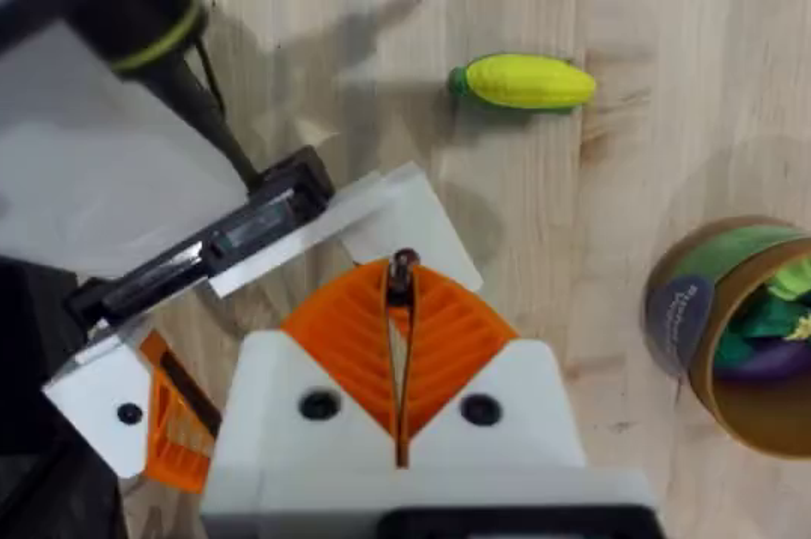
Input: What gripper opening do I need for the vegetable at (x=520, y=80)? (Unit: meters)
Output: 0.033 m
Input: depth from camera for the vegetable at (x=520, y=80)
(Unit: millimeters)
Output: Maybe 336 mm.
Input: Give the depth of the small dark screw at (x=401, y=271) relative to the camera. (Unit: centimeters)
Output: The camera is 18.6 cm from the small dark screw at (x=401, y=271).
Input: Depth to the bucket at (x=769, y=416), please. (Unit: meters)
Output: Somewhere near 0.366 m.
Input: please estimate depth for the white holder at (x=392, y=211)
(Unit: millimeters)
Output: Estimated at 204 mm.
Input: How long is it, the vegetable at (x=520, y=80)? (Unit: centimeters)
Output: Best guess, 9.2 cm.
